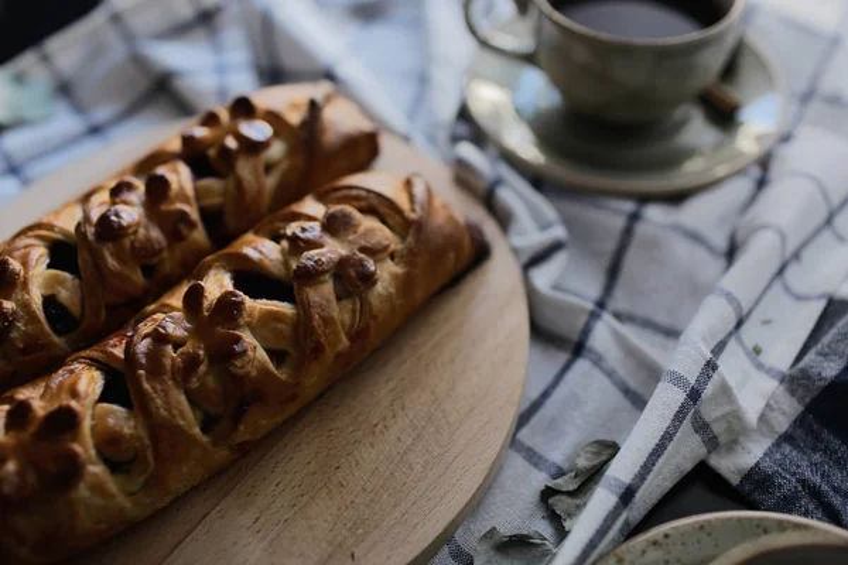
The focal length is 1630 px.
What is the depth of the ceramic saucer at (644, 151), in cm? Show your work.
Edges: (468, 113), (786, 95)
Actual size ~ 14.6 cm
Size in pixels = sqrt((786 - 468)**2 + (113 - 95)**2) = 319 px
Depth = focal length * actual size / size in pixels = 1630 * 14.6 / 319 = 74.6 cm
